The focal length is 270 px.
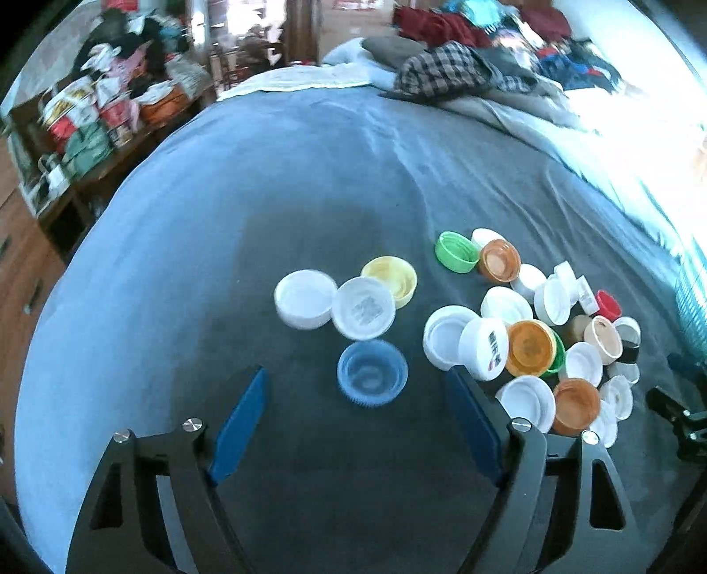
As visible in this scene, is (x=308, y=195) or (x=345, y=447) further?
(x=308, y=195)

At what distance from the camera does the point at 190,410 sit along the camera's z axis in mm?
103

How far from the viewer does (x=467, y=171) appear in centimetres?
26.5

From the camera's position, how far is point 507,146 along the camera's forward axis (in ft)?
1.19

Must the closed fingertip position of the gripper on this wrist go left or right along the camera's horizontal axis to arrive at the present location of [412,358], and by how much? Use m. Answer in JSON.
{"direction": "right", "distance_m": 0.029}

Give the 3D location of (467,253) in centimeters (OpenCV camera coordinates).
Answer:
(7.5, -2.9, 16.4)

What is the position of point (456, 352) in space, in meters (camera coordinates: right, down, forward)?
(0.047, 0.025, 0.115)

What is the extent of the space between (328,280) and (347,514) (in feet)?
0.37

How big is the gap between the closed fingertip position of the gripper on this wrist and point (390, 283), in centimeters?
5.0

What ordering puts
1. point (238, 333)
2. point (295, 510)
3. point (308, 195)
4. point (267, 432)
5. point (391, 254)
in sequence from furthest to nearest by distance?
point (308, 195) > point (391, 254) > point (238, 333) > point (267, 432) > point (295, 510)

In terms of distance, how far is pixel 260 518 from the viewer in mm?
78

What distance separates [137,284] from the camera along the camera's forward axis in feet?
0.48

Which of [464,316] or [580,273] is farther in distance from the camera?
[580,273]

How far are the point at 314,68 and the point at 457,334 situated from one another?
97.4 centimetres

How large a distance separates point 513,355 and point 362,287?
0.268 ft

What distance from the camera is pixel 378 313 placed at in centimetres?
12.7

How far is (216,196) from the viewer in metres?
0.21

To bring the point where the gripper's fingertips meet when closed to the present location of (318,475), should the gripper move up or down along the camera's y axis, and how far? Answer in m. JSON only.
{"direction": "down", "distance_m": 0.038}

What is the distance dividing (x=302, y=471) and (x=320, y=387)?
40 mm

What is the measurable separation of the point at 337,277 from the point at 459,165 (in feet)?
0.76

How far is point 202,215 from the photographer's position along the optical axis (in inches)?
7.46

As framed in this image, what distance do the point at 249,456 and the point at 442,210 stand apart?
215 mm

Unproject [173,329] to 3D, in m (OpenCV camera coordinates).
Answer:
(-0.102, 0.018, 0.128)

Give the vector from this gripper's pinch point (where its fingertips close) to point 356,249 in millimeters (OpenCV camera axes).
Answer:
(2, -66, 39)

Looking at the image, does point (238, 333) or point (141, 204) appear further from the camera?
point (141, 204)

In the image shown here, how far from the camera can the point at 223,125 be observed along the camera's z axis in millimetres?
331

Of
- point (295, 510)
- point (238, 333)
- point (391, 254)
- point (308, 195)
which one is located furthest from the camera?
point (308, 195)
